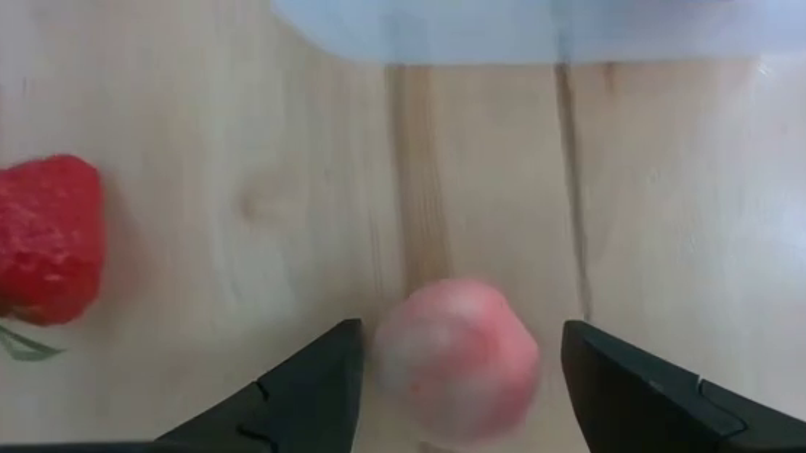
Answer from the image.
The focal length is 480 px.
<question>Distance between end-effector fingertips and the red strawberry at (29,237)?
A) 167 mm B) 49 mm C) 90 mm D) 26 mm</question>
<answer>C)</answer>
